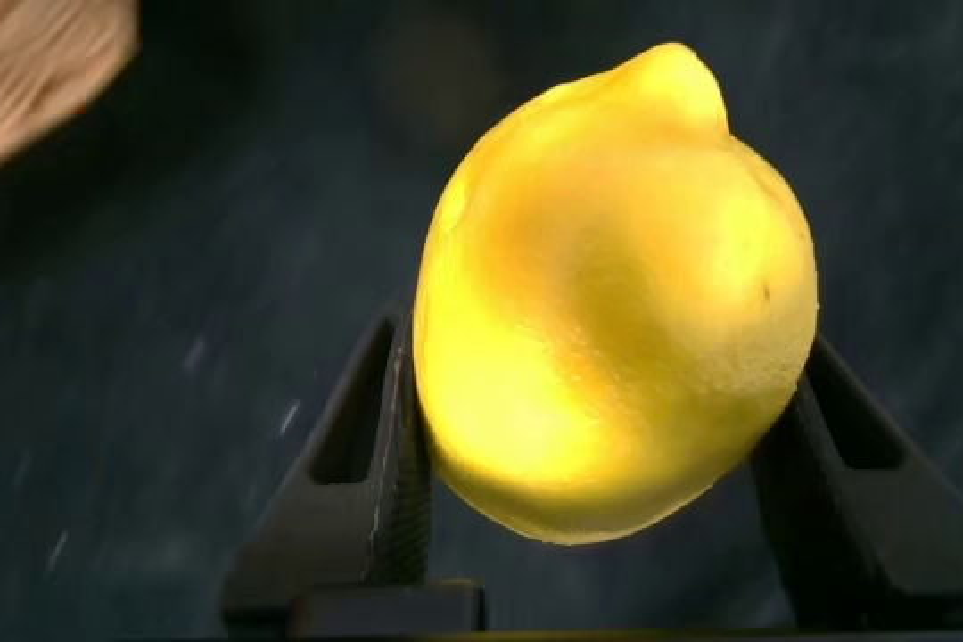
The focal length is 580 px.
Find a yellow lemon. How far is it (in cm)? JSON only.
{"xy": [616, 329], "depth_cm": 6.6}
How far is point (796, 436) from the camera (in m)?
0.081
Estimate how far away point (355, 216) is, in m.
0.191
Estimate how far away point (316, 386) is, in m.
0.198
